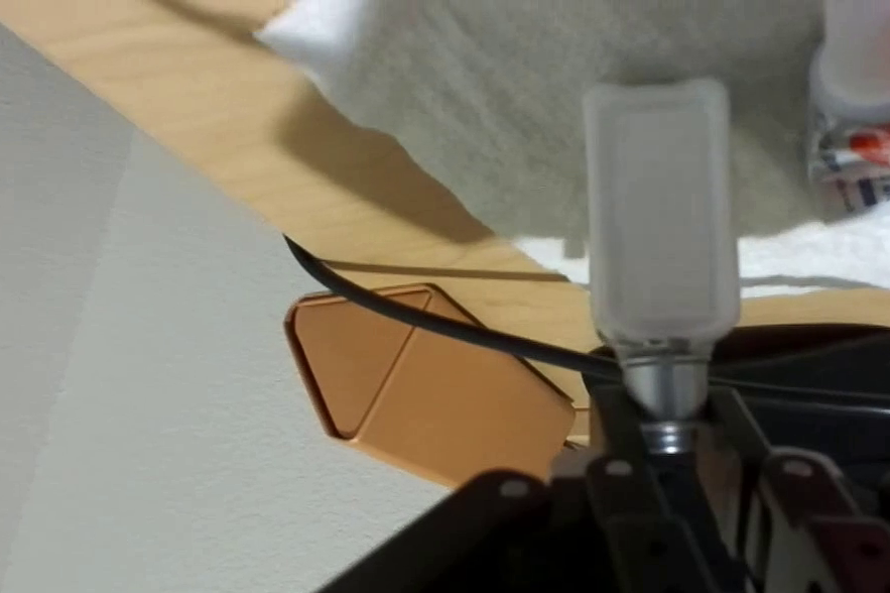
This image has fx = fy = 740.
[INFO] the small white bottle at <662, 211> width: 3.2 centimeters
[INFO] the small white bottle at <662, 211> overall length: 7.9 centimeters
[INFO] the small white bottle at <662, 211> camera range: 15.9 centimeters
[INFO] the white cloth at <509, 132> to the small white bottle at <662, 211> straight line: 5.1 centimeters
